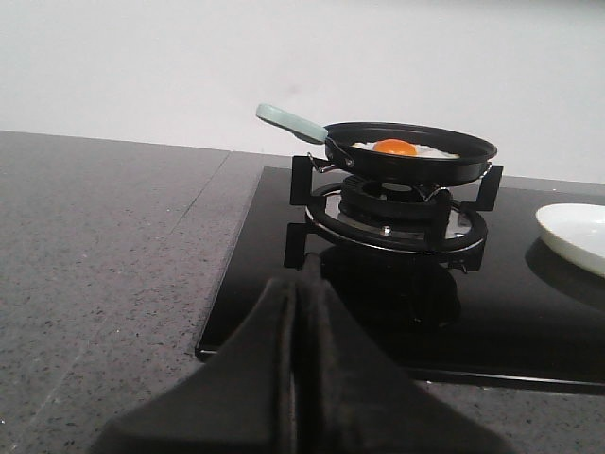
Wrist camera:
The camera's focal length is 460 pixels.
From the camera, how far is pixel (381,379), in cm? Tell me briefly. The camera is 7.3 centimetres from pixel (381,379).
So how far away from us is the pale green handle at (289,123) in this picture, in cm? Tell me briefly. That's 35.7 centimetres.
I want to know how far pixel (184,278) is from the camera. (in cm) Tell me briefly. Roughly 33.4 centimetres from the viewpoint.
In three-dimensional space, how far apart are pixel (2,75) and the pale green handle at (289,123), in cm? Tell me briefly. My estimate is 56.3 centimetres.
